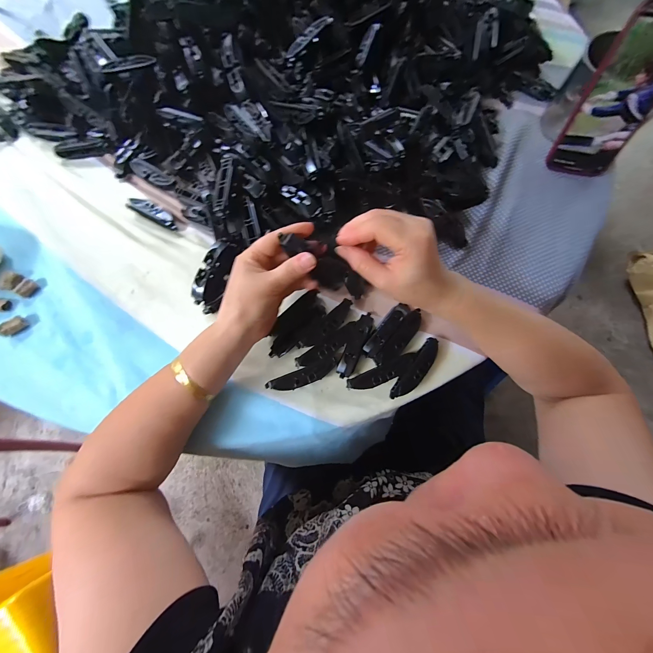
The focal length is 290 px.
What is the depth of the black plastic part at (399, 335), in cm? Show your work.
Edge pixels: (419, 310), (377, 365)
True size ≈ 7.7 cm
Apparent size = √((419 - 377)² + (365 - 310)²) = 69 px
Distance = focal length × true size / apparent size = 290 × 7.7 / 69 = 32.4 cm
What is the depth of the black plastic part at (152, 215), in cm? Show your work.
Edge pixels: (128, 199), (178, 228)
True size ≈ 7.6 cm
Apparent size = √((178 - 128)² + (228 - 199)²) = 58 px
Distance = focal length × true size / apparent size = 290 × 7.6 / 58 = 38.0 cm
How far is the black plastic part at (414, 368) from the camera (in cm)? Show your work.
Edge pixels: (437, 339), (393, 399)
True size ≈ 8.0 cm
Apparent size = √((437 - 393)² + (399 - 339)²) = 74 px
Distance = focal length × true size / apparent size = 290 × 8.0 / 74 = 31.4 cm
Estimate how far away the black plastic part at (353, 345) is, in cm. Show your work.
Edge pixels: (369, 314), (340, 377)
True size ≈ 7.8 cm
Apparent size = √((369 - 340)² + (377 - 314)²) = 69 px
Distance = focal length × true size / apparent size = 290 × 7.8 / 69 = 32.8 cm
